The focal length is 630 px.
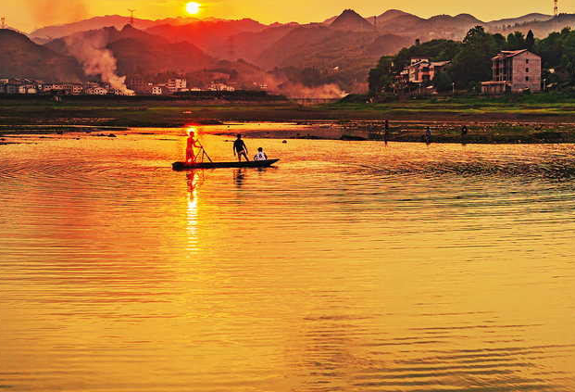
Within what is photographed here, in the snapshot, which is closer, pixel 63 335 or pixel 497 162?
pixel 63 335

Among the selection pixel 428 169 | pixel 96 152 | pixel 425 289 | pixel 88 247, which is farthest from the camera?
pixel 96 152

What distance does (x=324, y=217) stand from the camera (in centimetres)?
2348

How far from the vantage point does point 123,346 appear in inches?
451

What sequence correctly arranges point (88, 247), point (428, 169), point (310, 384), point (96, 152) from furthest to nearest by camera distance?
point (96, 152)
point (428, 169)
point (88, 247)
point (310, 384)

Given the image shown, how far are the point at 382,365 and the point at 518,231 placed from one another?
11975 mm

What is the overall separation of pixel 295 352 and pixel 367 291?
3.77 metres

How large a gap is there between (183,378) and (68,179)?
26519 millimetres

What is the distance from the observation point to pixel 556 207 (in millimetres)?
25088

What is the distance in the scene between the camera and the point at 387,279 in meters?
15.4

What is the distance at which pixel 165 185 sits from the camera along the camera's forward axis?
32.9 m

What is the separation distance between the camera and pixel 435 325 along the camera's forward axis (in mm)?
12249

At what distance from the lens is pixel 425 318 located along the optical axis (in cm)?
1268

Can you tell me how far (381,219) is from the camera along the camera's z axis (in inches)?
908

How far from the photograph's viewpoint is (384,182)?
109ft

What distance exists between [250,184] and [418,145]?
28048 millimetres

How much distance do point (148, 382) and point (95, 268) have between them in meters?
7.44

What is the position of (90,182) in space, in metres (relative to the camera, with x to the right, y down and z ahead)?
(-10.03, -0.76, 33.55)

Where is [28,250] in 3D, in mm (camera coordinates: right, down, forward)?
(-7268, 1507, 18798)

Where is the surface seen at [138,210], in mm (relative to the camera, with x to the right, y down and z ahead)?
(-5788, 548, 25541)

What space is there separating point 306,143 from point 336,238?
42658mm

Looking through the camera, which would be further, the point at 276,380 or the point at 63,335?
the point at 63,335
